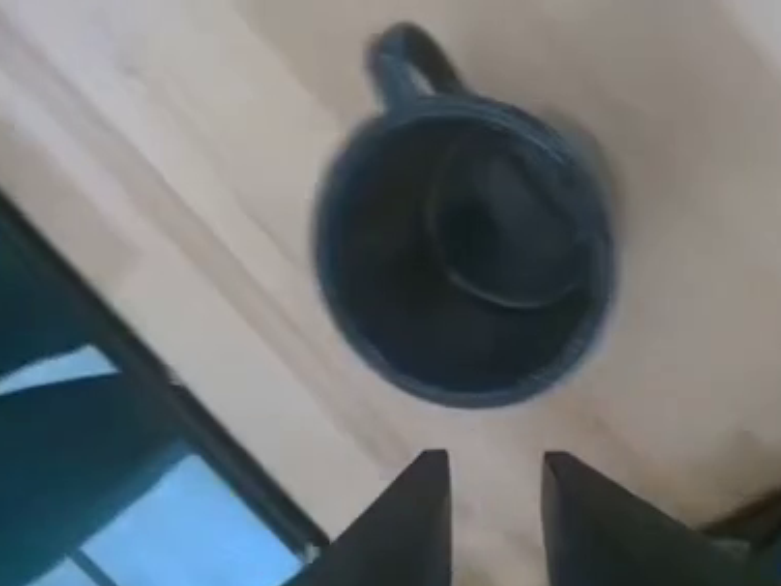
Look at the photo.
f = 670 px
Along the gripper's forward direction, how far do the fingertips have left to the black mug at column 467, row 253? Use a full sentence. Ignoring sideways offset, the black mug at column 467, row 253 is ahead of the fingertips along the tool axis by 20.9 centimeters.
